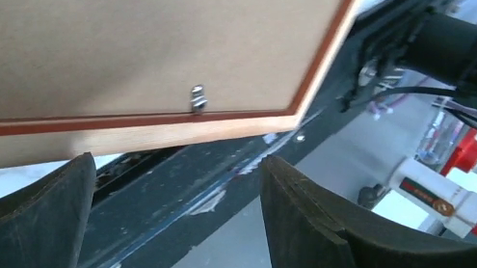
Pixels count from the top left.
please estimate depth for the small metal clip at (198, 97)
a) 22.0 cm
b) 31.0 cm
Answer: a) 22.0 cm
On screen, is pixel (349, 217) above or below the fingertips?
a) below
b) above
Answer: a) below
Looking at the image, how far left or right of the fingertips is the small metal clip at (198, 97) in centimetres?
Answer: 0.8 cm right
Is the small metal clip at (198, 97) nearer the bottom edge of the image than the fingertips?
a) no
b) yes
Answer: a) no
